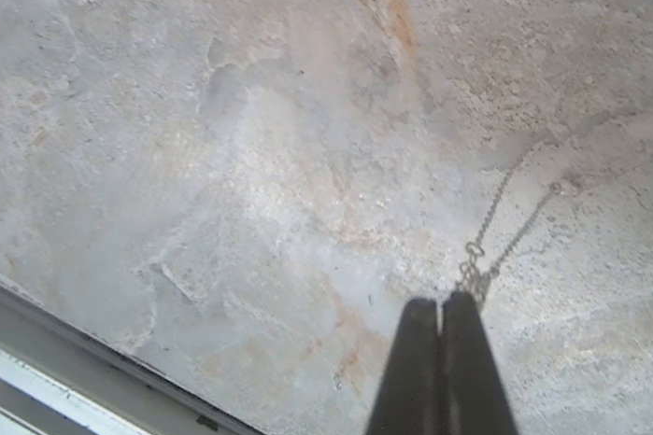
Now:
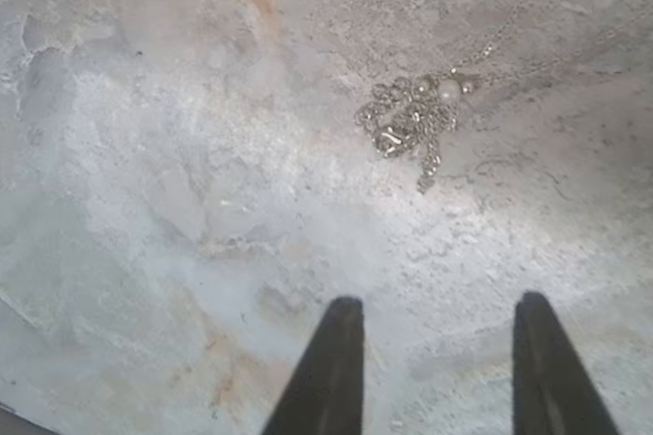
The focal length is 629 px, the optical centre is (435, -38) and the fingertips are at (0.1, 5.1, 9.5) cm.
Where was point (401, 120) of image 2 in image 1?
[512, 136]
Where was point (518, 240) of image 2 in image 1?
[605, 242]
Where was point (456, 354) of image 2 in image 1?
[549, 339]
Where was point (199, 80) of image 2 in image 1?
[348, 96]
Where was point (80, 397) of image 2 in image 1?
[223, 364]
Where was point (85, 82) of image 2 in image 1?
[254, 93]
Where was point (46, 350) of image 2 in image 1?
[198, 321]
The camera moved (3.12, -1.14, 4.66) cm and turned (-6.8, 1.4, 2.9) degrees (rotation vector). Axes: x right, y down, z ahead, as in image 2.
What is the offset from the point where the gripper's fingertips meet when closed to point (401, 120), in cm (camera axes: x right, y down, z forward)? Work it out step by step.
Same point in image 1: (512, 136)
Lens distortion: small
With the camera's turn undone = (512, 136) rotated by (6.8, -1.4, -2.9) degrees = (501, 54)
Disparity in x = 501 - 401 = 100 px
Pixels from centre = 501 - 435 = 66 px
Depth = (focal length × move right - pixels from centre × move ahead) / disparity = (629 × 3.12 - 66 × 4.66) / 100 = (1962.48 - 307.56) / 100 = 1654.92 / 100 = 16.5 cm
Right of the camera ≈ -0.9 cm
Down from the camera ≈ 3.8 cm
From the fingertips = (right, down, depth) - fingertips = (-0.9, 3.8, 16.5) - (0.1, 5.1, 9.5) = (-1.0, -1.3, 7.0) cm
Would the fingertips close on that exact spot? no
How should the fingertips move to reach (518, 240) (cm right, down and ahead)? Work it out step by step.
Same point in image 1: (605, 242)
Lens distortion: small
With the camera's turn undone = (605, 242) rotated by (6.8, -1.4, -2.9) degrees = (593, 147)
Disparity in y = 147 - 240 = -93 px
Pixels from centre = 147 - (-38) = 185 px
Depth = (focal length × move down - pixels from centre × move ahead) / disparity = (629 × (-1.14) - 185 × 4.66) / (-93) = (-717.06 - 862.1) / (-93) = -1579.16 / (-93) = 17.0 cm
Right of the camera ≈ 2.3 cm
Down from the camera ≈ 7.0 cm
From the fingertips = (right, down, depth) - fingertips = (2.3, 7.0, 17.0) - (0.1, 5.1, 9.5) = (2.2, 1.9, 7.5) cm
Would the fingertips close on that exact spot? no
